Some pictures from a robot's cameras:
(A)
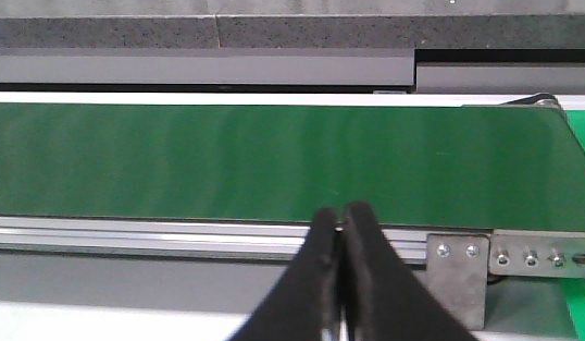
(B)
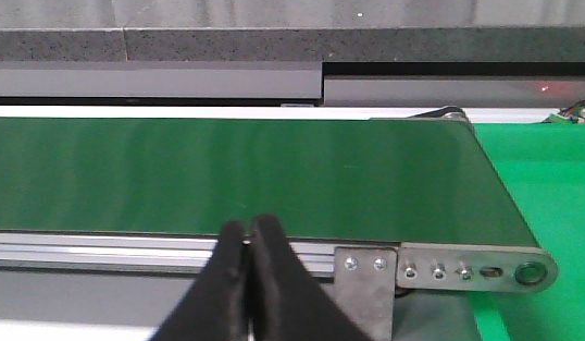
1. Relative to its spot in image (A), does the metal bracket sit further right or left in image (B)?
left
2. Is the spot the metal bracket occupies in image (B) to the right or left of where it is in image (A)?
left
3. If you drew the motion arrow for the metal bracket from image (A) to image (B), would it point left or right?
left
